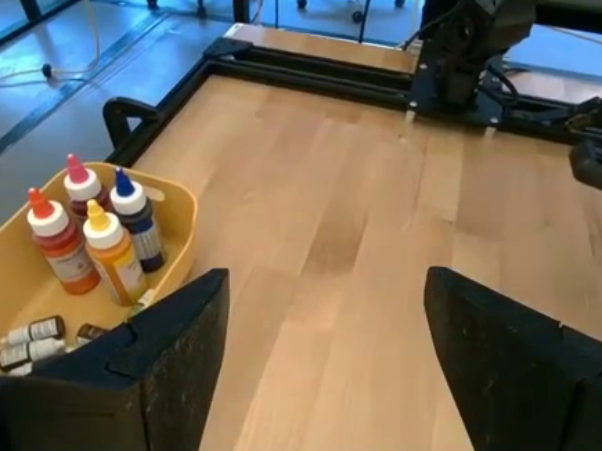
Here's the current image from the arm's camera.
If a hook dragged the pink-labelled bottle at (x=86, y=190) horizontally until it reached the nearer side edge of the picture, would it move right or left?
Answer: Left.
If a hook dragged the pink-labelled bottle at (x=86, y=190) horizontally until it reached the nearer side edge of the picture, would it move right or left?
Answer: Left.
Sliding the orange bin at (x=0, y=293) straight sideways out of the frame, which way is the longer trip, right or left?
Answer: Right.
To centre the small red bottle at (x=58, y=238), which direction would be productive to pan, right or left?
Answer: Left.
